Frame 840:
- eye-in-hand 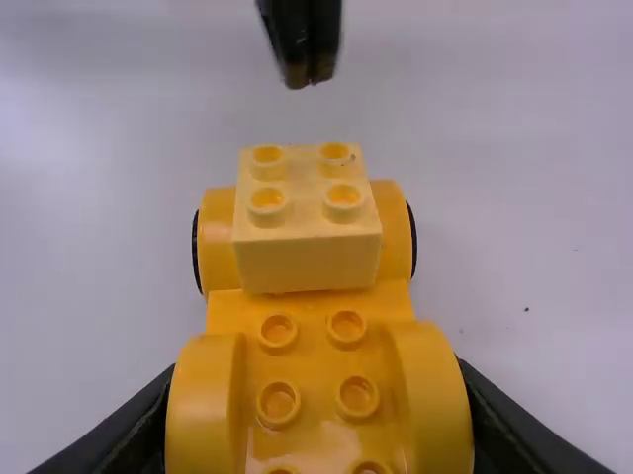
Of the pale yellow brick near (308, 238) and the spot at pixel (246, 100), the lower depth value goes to the pale yellow brick near (308, 238).
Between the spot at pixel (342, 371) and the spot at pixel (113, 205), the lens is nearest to the spot at pixel (342, 371).
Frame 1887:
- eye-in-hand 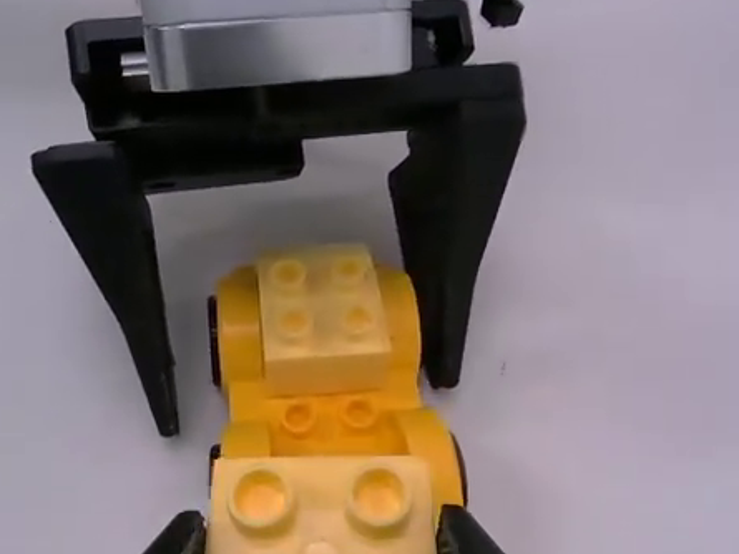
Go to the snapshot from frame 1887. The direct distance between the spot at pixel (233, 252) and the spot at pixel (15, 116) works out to 12.2 centimeters.
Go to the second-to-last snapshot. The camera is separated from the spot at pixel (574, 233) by 13.8 centimeters.
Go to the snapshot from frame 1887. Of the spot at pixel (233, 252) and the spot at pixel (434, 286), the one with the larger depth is the spot at pixel (233, 252).
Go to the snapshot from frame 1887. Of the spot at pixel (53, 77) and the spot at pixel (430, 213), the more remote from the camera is the spot at pixel (53, 77).
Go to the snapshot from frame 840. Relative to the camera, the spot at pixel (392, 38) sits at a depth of 24.7 centimeters.
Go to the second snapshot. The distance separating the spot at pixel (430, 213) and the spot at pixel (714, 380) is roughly 11.3 centimeters.
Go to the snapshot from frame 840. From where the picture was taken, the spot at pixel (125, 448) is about 6.2 centimeters away.
